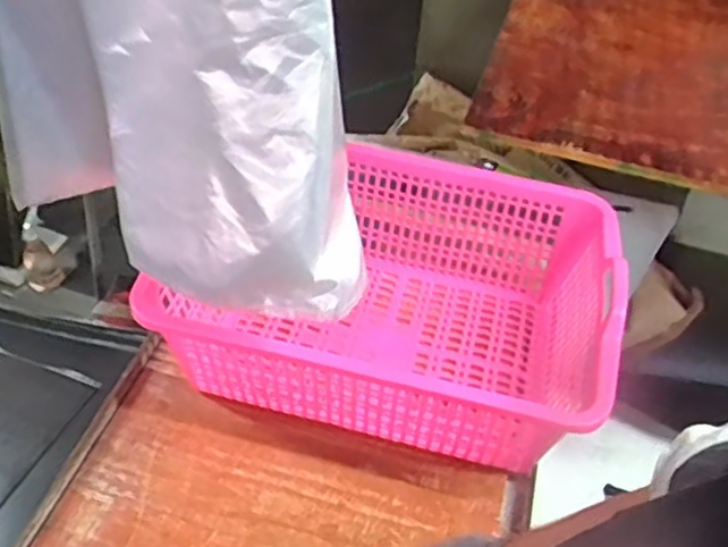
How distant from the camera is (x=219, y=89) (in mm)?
478

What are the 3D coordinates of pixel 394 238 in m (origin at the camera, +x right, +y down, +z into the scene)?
(0.042, -0.049, 1.035)

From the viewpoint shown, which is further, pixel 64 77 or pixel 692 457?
pixel 64 77

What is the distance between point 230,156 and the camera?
49.7cm

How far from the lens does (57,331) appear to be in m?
1.484

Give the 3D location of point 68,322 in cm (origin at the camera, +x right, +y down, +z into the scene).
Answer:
(-60.9, 10.2, 151.1)

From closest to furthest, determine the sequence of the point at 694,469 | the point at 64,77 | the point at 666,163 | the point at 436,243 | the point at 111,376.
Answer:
the point at 694,469, the point at 64,77, the point at 666,163, the point at 436,243, the point at 111,376

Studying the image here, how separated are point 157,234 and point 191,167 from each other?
76 mm

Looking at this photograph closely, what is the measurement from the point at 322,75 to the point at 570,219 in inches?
21.97

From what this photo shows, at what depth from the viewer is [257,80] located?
465 millimetres

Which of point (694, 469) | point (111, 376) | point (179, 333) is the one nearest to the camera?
point (694, 469)

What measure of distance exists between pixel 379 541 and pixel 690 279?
84.6 centimetres

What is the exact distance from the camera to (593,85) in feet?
3.416

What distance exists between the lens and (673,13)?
3.838 ft

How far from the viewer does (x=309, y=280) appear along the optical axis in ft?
1.751

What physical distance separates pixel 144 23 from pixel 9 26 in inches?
3.56

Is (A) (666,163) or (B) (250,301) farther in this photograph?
(A) (666,163)

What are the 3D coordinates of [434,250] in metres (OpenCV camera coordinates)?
(0.099, -0.033, 1.029)

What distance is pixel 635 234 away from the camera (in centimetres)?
123.0

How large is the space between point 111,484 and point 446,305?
0.485 meters

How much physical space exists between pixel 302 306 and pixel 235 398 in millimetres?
361

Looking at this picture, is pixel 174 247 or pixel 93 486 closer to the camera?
pixel 174 247

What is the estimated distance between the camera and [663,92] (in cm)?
100.2
